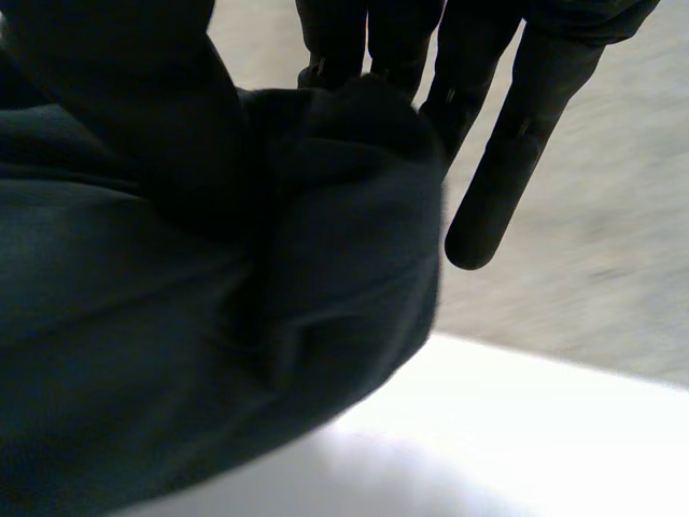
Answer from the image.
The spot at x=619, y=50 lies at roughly 0.440m from the camera.
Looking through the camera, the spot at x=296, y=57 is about 0.515m away.
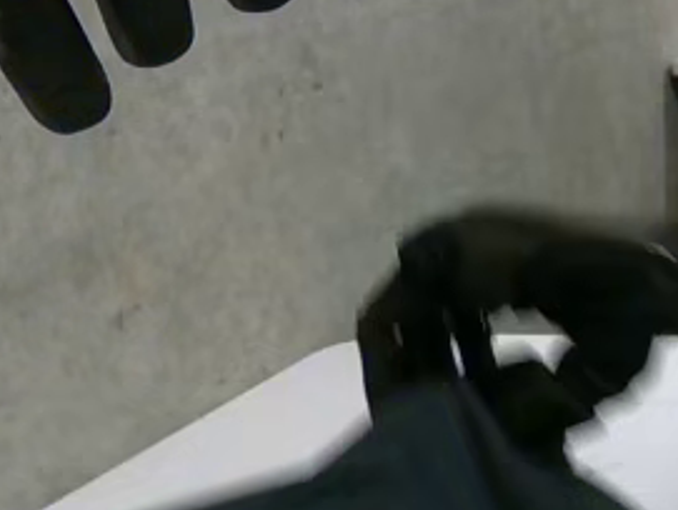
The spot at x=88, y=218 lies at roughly 0.764m from the camera.
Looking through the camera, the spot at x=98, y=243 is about 0.768m away.
